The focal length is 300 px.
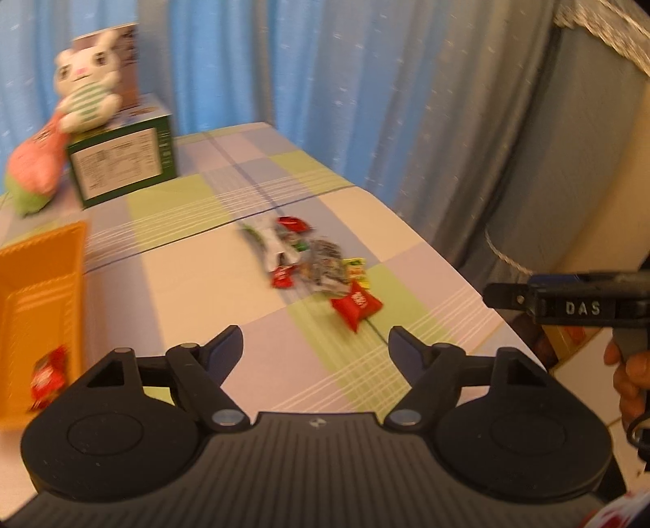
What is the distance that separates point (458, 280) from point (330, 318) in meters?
0.203

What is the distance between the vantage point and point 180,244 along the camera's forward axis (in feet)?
1.315

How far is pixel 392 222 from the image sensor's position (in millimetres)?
488

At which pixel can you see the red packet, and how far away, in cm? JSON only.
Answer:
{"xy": [356, 306], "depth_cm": 32.6}

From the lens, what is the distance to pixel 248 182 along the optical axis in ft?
1.736

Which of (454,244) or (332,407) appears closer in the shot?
(332,407)

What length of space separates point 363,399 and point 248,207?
33.7 cm

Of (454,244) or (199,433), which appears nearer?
(199,433)

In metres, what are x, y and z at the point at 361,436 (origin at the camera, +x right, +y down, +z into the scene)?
(0.009, 0.037, 0.054)

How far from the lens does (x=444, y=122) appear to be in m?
0.969

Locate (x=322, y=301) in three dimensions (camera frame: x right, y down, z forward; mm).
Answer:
(6, 52, 360)

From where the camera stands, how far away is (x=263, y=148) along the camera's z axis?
643mm

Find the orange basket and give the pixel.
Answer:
(37,276)

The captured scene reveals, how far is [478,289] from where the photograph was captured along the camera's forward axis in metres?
1.273

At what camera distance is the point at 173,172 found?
514 mm

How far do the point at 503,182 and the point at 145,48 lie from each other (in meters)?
1.405

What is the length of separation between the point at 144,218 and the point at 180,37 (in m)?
0.511

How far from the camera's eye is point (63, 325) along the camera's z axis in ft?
0.895
